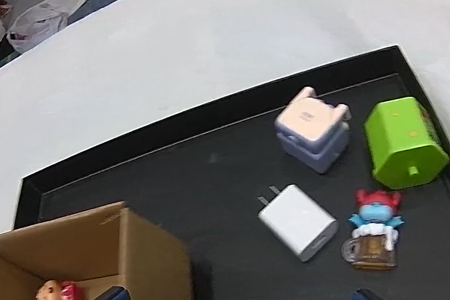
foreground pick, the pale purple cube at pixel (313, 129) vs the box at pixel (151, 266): box
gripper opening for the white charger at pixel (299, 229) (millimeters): 53
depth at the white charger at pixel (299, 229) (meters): 0.297
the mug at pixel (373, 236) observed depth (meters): 0.276
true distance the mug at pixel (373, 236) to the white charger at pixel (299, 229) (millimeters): 55
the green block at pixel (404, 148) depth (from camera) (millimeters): 264
